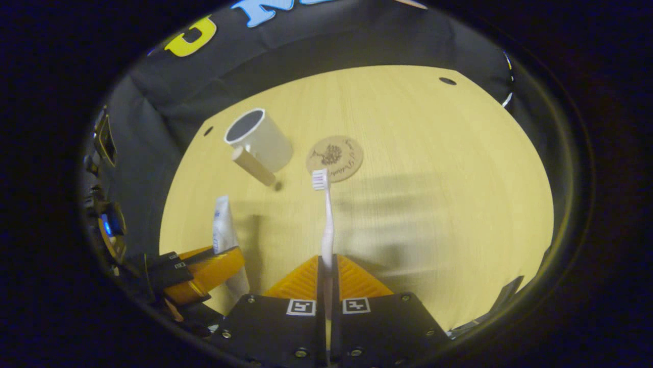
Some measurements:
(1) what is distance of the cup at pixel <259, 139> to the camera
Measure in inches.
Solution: Maybe 7.5 inches.
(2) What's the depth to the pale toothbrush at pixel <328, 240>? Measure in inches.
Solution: Its depth is about 5.4 inches.
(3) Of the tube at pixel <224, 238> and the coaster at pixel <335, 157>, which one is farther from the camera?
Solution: Probably the coaster.
